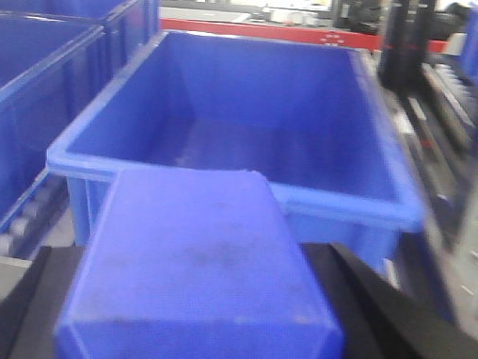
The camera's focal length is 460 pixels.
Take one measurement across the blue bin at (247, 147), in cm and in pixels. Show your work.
Real span ≈ 35.8 cm
Endpoints: (65, 131), (404, 161)
Span in the image = √((404 − 65)² + (161 − 131)²) = 340 px
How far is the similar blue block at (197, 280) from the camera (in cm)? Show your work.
Real span ≈ 3.9 cm
Endpoints: (73, 280), (315, 280)
Span in the image = 315 − 73 = 242 px
Distance = focal length × real span ÷ span in the image = 460 × 3.9 ÷ 242 = 7.4 cm
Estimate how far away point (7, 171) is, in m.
0.625
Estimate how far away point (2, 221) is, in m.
0.617
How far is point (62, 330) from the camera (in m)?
0.065
